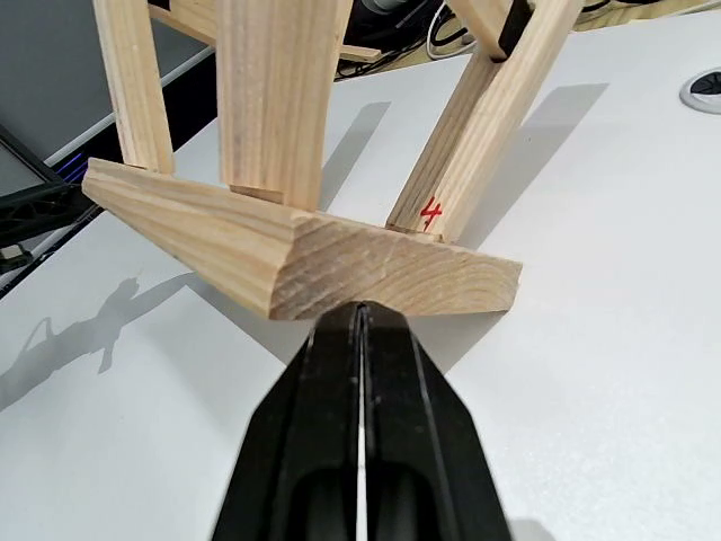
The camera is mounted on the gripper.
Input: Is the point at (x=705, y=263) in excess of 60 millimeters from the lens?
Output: yes
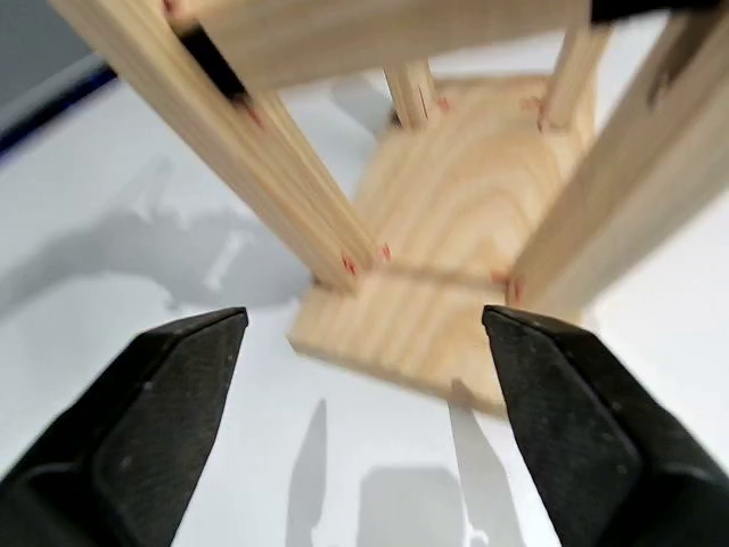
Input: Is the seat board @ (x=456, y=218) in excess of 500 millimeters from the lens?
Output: no
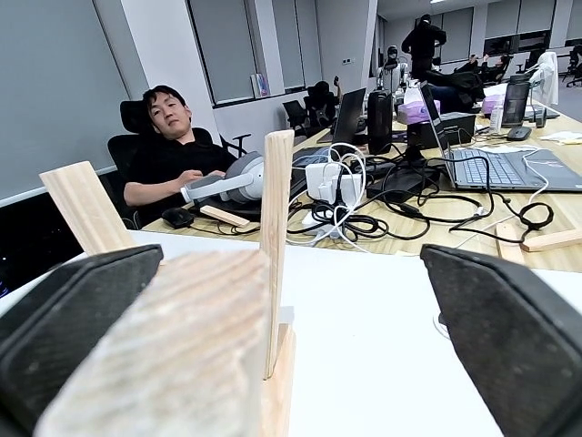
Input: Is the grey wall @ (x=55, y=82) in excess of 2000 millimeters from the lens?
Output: no
